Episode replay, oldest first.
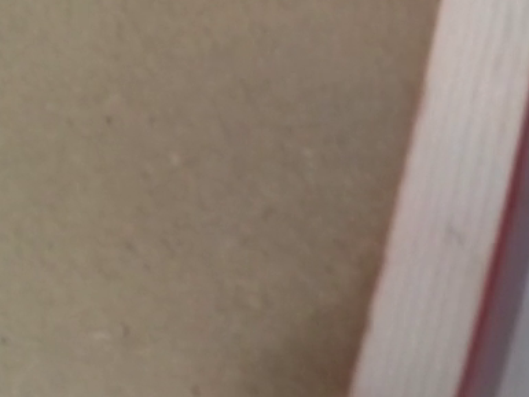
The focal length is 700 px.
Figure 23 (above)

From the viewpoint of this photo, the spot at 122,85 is fifteen centimetres away.
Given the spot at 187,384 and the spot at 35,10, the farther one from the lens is the spot at 35,10.
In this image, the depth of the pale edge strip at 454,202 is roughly twelve centimetres.
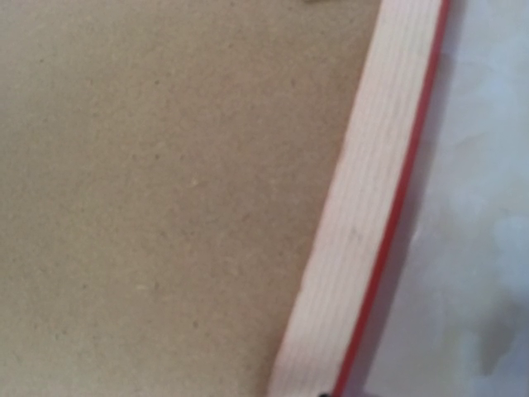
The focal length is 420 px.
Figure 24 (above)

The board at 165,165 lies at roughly fourteen centimetres from the camera.
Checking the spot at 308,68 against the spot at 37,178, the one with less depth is the spot at 308,68.
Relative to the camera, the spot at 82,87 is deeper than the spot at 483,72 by six centimetres.
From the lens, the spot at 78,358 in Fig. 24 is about fourteen centimetres away.
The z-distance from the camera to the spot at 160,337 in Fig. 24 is thirteen centimetres.
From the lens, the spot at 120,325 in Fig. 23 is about fourteen centimetres away.
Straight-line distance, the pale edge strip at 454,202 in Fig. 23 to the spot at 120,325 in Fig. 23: seven centimetres.
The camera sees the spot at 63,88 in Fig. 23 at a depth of sixteen centimetres.
